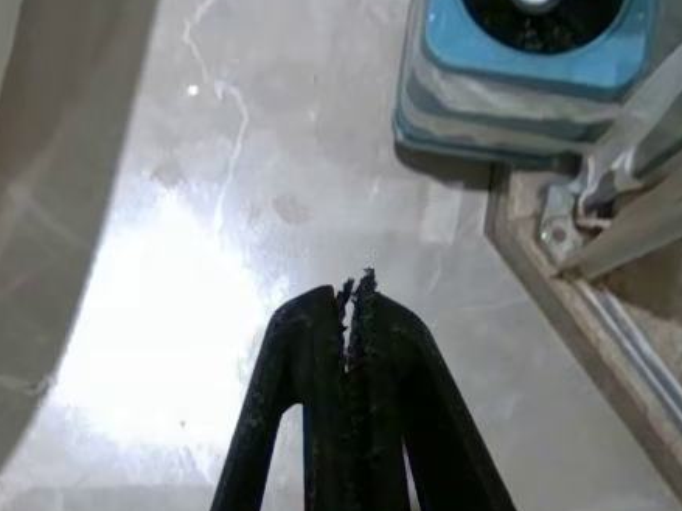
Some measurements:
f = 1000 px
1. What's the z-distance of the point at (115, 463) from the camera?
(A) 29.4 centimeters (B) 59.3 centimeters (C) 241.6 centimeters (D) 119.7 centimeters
B
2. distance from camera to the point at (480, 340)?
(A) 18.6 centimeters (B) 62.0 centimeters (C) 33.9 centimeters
B
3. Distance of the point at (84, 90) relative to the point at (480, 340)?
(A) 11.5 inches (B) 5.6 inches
A
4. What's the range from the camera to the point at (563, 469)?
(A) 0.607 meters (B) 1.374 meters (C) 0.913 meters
A
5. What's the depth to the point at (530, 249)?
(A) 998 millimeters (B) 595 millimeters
B
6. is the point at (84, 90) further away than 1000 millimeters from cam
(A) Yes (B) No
B
